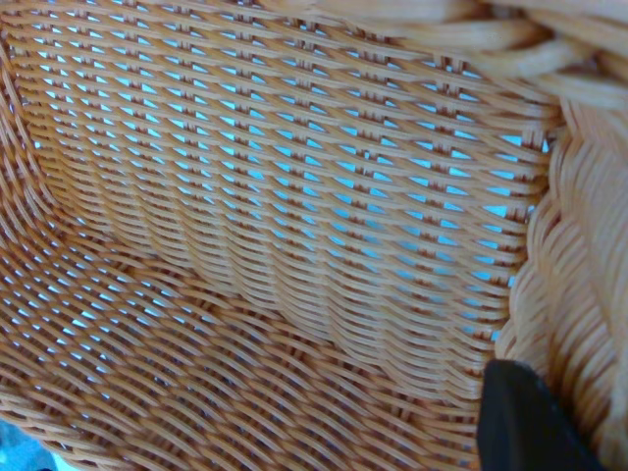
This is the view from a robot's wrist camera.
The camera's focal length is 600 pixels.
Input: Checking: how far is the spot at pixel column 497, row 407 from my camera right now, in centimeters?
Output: roughly 10.8 centimeters
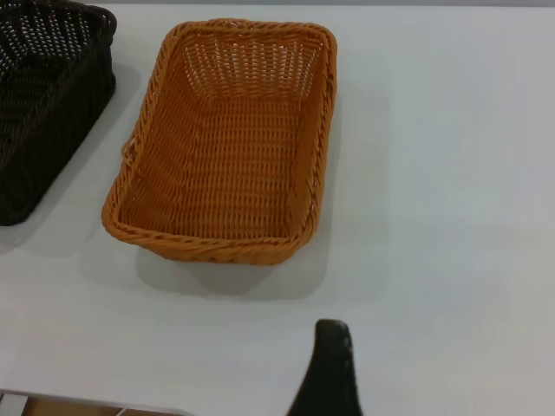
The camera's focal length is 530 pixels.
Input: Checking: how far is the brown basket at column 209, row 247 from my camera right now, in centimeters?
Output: roughly 43.8 centimeters
